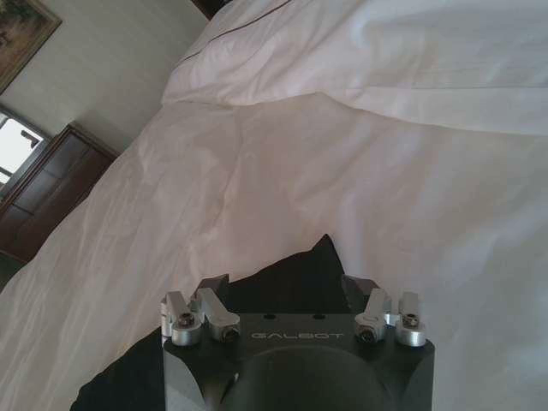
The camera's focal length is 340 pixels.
Straight-line distance, the surface at 103,105 to the surface at 183,88: 227.1 cm.
Straight-line distance, the surface at 194,190 to the black sleeve near 300,262: 31.2 cm.
Straight-line distance, the surface at 81,323 to the surface at 23,113: 297.8 cm.
